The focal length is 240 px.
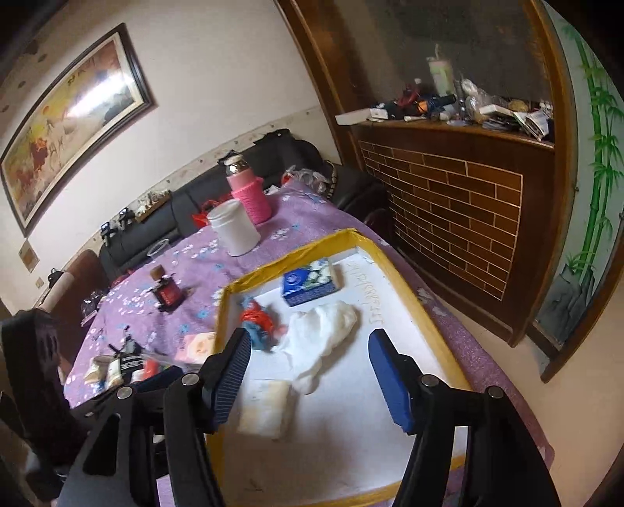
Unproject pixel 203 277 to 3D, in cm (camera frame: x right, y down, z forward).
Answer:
(-23.5, 1.8, 50.6)

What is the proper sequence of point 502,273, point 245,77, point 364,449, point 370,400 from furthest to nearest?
point 245,77 → point 502,273 → point 370,400 → point 364,449

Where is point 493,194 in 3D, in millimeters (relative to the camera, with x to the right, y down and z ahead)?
(585, -237, 563)

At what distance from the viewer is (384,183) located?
3.807 feet

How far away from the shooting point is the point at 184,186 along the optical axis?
4.926 ft

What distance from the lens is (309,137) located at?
1.679 m

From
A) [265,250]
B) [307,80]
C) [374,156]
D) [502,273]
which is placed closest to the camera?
[265,250]

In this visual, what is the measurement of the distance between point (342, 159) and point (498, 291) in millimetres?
1352

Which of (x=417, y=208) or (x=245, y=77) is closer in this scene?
(x=417, y=208)

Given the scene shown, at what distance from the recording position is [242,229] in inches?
19.61

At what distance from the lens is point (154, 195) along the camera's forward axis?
1.400 metres

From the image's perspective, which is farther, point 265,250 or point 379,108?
point 379,108

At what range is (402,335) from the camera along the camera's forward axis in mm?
233

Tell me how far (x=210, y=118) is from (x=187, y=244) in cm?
128.3

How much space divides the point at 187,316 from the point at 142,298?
0.285 meters

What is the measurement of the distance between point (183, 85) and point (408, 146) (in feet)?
5.322

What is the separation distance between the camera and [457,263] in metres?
0.894

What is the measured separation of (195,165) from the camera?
1.540 m

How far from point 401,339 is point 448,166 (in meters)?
0.733

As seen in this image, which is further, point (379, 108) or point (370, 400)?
point (379, 108)

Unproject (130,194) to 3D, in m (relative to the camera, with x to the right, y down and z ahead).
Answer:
(-1.396, -0.587, 1.441)

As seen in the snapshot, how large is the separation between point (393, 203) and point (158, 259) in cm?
111.6

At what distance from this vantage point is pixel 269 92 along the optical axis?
4.717ft
